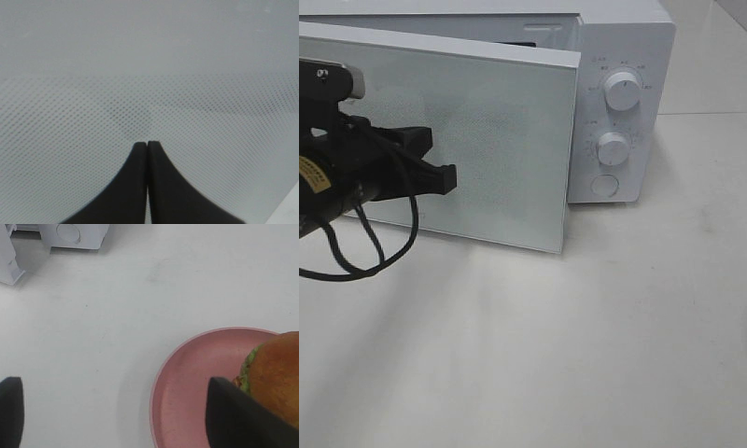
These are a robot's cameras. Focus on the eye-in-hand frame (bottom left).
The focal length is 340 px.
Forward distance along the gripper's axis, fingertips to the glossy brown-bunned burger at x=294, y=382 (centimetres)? Something like 12.6 centimetres.
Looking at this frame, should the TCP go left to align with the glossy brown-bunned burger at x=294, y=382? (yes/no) no
